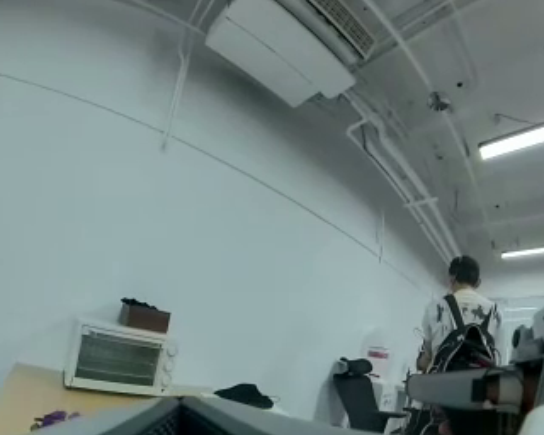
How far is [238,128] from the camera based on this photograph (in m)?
1.896

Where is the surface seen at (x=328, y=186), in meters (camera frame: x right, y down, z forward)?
(0.534, -0.296, 2.583)

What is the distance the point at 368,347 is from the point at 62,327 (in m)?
2.666

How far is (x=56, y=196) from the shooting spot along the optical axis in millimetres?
896

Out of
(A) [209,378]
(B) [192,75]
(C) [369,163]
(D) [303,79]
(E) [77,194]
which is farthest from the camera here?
(C) [369,163]

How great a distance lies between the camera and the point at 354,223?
278.4 centimetres

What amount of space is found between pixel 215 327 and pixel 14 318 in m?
1.035

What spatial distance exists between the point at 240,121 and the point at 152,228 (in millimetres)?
1115

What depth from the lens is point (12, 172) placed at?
0.769 metres

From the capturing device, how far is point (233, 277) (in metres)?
1.511

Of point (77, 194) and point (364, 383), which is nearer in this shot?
point (77, 194)

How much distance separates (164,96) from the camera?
1502 millimetres

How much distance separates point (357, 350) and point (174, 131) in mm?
2502

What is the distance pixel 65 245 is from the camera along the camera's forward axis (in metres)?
0.871

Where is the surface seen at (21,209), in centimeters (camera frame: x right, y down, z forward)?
(-104.1, -9.4, 76.3)

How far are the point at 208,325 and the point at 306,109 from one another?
2288mm

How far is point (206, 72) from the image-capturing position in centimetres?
184.0

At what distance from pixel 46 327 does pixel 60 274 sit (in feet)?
0.809

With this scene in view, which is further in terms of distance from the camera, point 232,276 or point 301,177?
point 301,177

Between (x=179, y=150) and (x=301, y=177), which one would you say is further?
(x=301, y=177)

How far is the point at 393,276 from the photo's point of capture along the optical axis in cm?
337.2

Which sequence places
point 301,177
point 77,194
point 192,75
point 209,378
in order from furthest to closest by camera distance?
point 301,177, point 192,75, point 209,378, point 77,194

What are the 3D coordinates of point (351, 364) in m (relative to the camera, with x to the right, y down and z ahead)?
(0.736, 1.176, 2.028)
